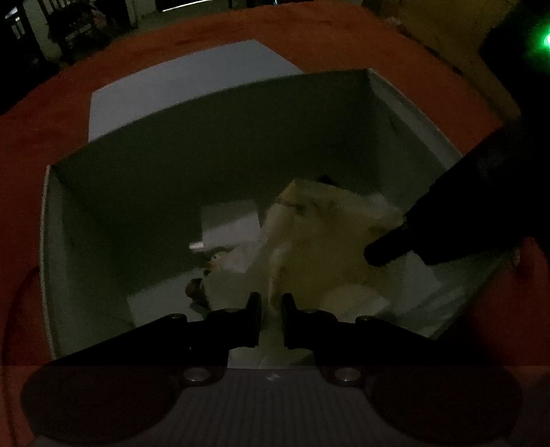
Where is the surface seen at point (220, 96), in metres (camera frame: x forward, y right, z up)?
(0.196, -0.047, 0.120)

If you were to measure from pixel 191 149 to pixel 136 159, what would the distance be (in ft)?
0.178

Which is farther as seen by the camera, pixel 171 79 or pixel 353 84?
pixel 171 79

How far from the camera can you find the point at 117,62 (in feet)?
1.463

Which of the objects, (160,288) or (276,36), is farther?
(276,36)

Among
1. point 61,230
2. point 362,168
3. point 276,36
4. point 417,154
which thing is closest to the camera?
point 61,230

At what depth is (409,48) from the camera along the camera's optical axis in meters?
0.535

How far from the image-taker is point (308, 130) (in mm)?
273

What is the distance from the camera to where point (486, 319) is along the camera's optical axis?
234mm

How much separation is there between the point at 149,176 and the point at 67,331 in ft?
0.530

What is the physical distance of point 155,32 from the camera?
52.0 cm

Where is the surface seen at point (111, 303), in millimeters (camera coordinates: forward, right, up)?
(196, -150, -64)

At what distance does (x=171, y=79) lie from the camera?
33.8cm

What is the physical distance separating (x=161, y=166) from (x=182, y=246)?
0.276 feet

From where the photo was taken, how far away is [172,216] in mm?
270

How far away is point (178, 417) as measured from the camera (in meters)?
0.043

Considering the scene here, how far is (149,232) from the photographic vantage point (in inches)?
10.29

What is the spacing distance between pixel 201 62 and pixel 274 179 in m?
0.278

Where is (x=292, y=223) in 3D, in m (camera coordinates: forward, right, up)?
(0.154, 0.011, 0.007)

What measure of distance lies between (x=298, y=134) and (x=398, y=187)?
0.421 ft

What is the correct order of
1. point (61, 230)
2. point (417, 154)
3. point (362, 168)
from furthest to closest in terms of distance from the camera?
point (362, 168), point (417, 154), point (61, 230)

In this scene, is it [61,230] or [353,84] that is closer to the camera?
[61,230]

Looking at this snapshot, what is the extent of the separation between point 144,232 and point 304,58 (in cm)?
45.3
